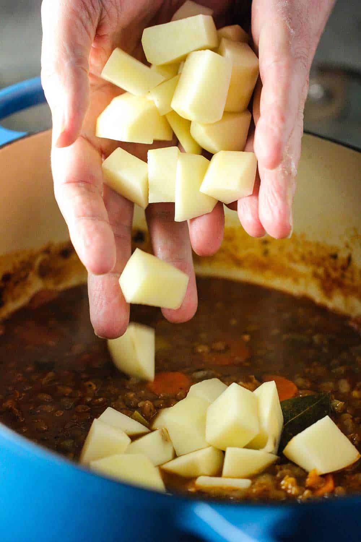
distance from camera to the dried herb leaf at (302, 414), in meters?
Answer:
The dried herb leaf at (302, 414) has a depth from the camera of 0.379 meters.
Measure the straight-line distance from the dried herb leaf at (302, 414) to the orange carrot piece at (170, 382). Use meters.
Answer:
The 3D distance between the dried herb leaf at (302, 414) and the orange carrot piece at (170, 382) comes to 0.063 meters.
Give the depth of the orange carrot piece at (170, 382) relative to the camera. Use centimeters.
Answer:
The orange carrot piece at (170, 382) appears at a camera distance of 40.6 centimeters.
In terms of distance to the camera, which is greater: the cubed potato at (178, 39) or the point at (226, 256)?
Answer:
Ranking the cubed potato at (178, 39) and the point at (226, 256) by depth, the farther comes out as the point at (226, 256).
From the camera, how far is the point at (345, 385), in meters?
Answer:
The point at (345, 385) lies at roughly 0.413 meters from the camera.
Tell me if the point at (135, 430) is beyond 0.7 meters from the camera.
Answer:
Nope.
